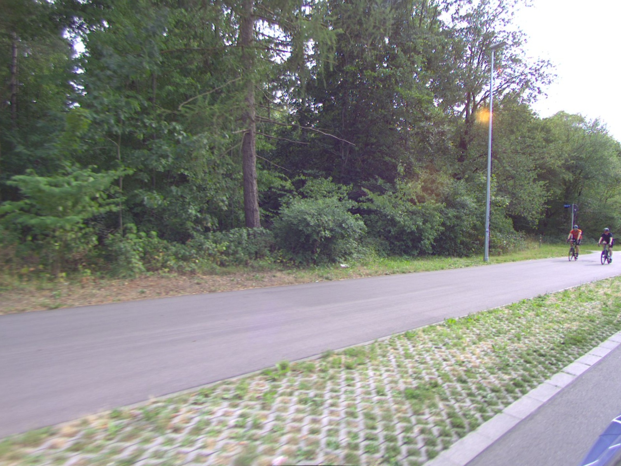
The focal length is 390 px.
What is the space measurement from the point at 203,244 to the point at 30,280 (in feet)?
11.3

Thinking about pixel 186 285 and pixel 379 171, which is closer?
pixel 186 285

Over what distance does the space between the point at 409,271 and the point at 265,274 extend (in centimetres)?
475

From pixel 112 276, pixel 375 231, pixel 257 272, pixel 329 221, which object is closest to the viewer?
pixel 112 276

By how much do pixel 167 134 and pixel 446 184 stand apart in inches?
501

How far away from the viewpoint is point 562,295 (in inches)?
338

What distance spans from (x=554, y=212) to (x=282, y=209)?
39838mm

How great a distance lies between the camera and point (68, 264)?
8.24 meters

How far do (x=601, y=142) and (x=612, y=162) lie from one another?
210cm

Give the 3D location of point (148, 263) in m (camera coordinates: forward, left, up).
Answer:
(8.76, 3.67, -0.66)

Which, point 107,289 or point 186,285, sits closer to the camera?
point 107,289

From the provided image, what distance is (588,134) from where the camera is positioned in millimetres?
36259

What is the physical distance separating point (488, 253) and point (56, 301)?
1490 cm

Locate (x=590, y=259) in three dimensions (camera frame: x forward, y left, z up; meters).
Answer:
(18.65, -13.71, -1.27)

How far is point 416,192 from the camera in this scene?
54.2ft

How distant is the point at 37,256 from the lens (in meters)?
7.60

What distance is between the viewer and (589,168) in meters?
34.5

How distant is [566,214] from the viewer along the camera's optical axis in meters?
37.6

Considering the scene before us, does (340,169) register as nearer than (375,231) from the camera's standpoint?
No

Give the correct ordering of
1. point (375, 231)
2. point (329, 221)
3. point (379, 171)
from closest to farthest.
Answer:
point (329, 221) → point (375, 231) → point (379, 171)

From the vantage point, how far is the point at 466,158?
23.6 metres

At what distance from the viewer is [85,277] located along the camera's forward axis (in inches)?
299

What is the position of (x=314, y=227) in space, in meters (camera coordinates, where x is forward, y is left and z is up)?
(10.81, -0.11, 0.14)
